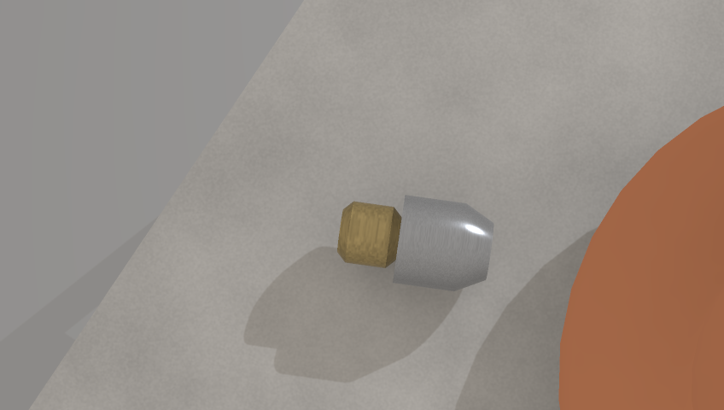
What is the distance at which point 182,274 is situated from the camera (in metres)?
0.495

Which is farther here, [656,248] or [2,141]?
[2,141]

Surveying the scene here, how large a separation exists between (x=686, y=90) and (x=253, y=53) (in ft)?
1.059

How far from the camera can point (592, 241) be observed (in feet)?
1.566

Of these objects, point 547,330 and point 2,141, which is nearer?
point 547,330

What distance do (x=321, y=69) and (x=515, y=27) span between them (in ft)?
0.160

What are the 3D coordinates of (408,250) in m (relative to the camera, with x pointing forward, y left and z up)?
(0.476, -0.011, -0.011)

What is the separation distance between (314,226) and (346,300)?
0.019 metres

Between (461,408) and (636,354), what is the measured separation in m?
0.044

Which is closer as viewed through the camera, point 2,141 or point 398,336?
point 398,336

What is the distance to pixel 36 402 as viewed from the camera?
489 millimetres

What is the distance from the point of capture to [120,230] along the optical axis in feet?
2.584

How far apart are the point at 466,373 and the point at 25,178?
1.121ft

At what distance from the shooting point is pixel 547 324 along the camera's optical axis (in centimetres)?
49.3

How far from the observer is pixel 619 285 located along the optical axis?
0.479 metres

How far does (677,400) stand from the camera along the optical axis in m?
0.484

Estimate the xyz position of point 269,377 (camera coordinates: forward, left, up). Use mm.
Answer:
(490, 22, -41)

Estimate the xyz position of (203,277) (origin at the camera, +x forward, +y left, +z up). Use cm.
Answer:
(49.5, 3.8, -1.7)

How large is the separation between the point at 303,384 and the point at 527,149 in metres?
0.079

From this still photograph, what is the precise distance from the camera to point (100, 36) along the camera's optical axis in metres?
0.802

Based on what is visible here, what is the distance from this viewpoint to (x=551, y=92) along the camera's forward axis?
50.4 cm
